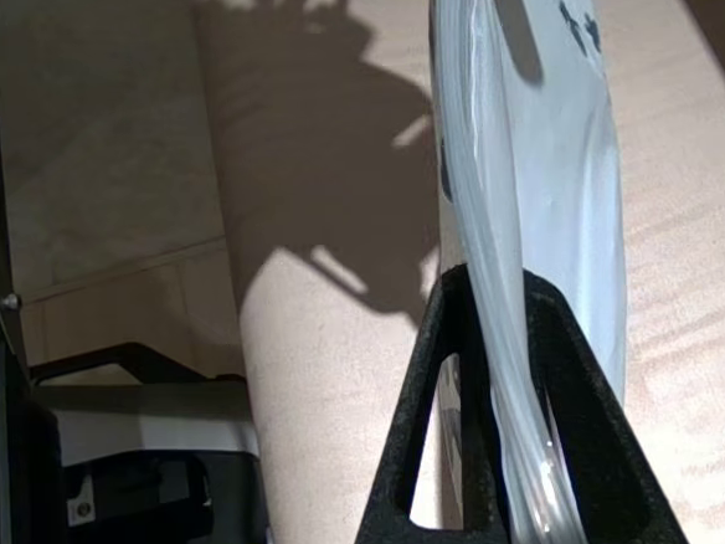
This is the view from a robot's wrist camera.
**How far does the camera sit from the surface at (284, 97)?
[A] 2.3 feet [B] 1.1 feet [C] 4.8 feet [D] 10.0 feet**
B

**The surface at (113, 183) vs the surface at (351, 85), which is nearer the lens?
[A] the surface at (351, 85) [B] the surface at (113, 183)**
A

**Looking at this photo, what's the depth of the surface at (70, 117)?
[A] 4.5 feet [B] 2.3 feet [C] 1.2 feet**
A

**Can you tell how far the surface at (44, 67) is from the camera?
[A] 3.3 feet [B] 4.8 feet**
B

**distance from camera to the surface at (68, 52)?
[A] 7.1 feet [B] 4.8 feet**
B

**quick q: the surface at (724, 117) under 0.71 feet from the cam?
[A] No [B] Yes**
A

